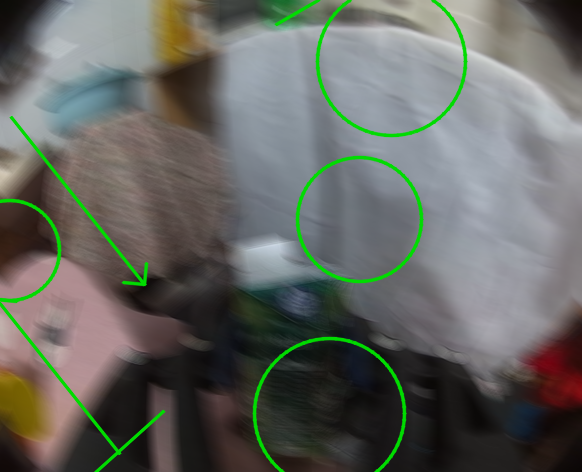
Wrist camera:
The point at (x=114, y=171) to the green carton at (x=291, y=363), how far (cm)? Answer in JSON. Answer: {"estimate_cm": 60.7}
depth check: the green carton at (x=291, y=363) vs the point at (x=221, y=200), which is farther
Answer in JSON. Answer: {"estimate": "point at (x=221, y=200)"}
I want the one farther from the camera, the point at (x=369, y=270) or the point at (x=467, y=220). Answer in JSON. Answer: {"estimate": "point at (x=369, y=270)"}
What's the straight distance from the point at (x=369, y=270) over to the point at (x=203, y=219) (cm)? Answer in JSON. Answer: {"estimate_cm": 60.6}
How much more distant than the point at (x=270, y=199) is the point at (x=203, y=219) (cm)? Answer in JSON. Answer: {"estimate_cm": 32.1}
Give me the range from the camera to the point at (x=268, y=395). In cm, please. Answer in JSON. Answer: {"estimate_cm": 8.5}
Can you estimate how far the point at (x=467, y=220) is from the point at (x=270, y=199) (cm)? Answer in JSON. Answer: {"estimate_cm": 33.1}
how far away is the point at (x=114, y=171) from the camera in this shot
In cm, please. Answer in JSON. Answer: {"estimate_cm": 41.5}
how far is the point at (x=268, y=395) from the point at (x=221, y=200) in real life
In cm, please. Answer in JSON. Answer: {"estimate_cm": 73.9}
